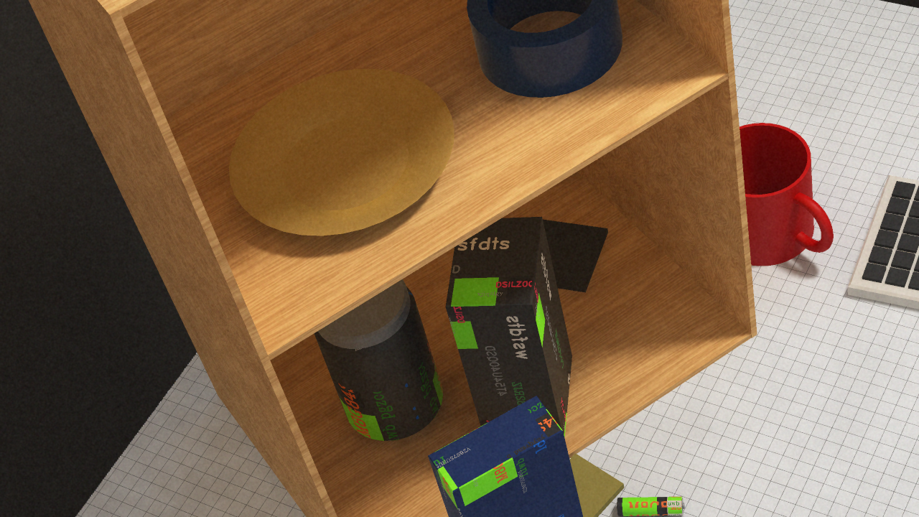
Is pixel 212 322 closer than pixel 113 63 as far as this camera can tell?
No

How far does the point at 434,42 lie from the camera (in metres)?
1.289

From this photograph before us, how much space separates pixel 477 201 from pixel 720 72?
0.196 meters

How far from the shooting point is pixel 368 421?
1.403 meters

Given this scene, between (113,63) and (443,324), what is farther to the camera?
(443,324)

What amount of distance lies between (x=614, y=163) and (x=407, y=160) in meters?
0.331

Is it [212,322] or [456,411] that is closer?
[212,322]

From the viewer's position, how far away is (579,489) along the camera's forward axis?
53.64 inches

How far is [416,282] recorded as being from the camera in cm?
153.4

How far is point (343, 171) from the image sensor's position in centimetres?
121.2

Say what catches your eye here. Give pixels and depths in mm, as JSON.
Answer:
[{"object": "box", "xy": [510, 319], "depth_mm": 1282}, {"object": "battery", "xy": [650, 506], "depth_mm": 1332}]

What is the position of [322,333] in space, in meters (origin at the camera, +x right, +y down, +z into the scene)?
(-0.105, 0.058, 1.340)

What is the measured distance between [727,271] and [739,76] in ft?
0.980

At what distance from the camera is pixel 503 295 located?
1275mm

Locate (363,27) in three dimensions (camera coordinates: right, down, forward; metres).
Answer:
(-0.072, -0.174, 1.315)

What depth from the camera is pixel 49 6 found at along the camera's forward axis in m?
1.088

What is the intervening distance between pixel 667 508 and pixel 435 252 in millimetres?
316

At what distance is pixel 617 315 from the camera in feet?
4.819
